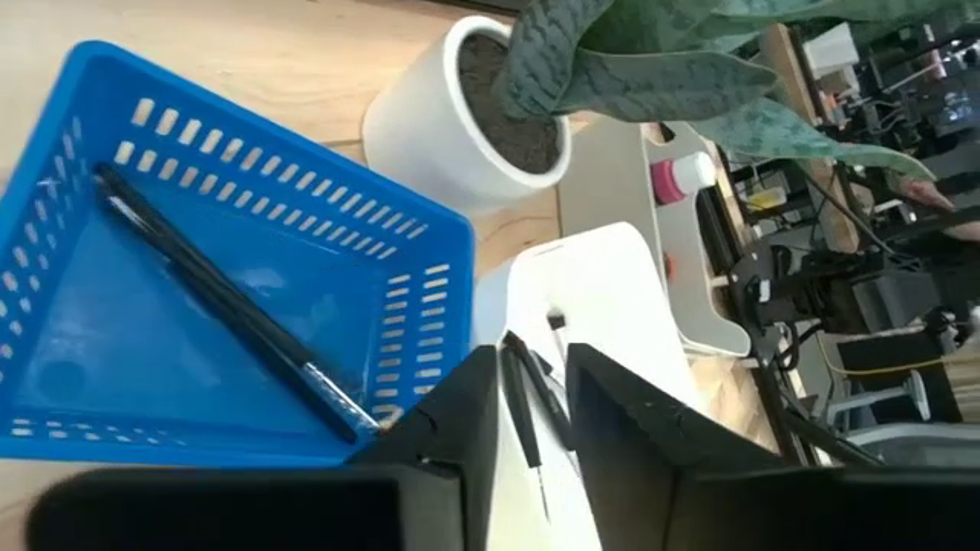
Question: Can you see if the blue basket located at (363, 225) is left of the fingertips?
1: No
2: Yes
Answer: 2: Yes

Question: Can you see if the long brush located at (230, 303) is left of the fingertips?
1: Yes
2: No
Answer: 1: Yes

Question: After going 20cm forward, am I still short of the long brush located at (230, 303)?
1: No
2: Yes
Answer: 1: No

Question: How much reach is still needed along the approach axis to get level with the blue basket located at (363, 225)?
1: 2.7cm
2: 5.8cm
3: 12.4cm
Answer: 3: 12.4cm

